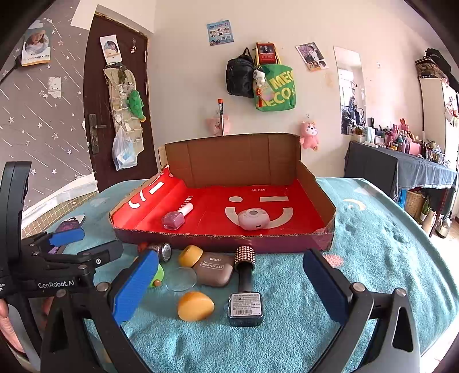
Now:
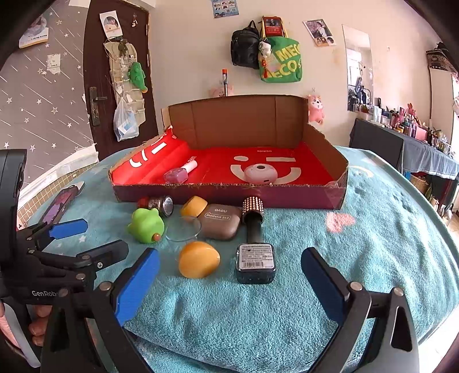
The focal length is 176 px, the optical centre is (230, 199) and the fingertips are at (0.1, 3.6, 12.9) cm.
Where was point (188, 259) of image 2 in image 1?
[186, 307]
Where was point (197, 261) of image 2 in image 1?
[194, 308]
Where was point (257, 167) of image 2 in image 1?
[250, 213]
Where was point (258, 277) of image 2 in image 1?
[248, 321]
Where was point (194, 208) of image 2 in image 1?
[190, 257]
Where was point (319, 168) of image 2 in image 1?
[310, 209]
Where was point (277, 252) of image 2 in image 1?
[266, 297]
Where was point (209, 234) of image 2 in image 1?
[204, 281]
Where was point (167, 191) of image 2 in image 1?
[165, 239]
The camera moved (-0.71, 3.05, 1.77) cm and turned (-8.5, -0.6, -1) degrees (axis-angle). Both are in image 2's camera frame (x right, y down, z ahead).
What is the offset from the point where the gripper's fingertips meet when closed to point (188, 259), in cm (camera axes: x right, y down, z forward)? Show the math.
Match in image 1: (186, 307)
Lens distortion: too large to triangulate
Depth ≈ 13.7 cm
Right of the camera ≈ -3.4 cm
Down from the camera ≈ 4.9 cm
From the fingertips = (right, down, depth) - fingertips = (-3.4, 4.9, 13.7) - (0.1, 3.6, 12.9) = (-3.5, 1.3, 0.8) cm
Would the fingertips close on that exact spot? maybe
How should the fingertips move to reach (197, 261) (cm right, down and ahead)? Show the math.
Match in image 1: (194, 308)
Lens distortion: too large to triangulate
Depth ≈ 13.8 cm
Right of the camera ≈ -2.7 cm
Down from the camera ≈ 5.1 cm
From the fingertips = (right, down, depth) - fingertips = (-2.7, 5.1, 13.8) - (0.1, 3.6, 12.9) = (-2.8, 1.5, 0.9) cm
Would the fingertips close on that exact spot? maybe
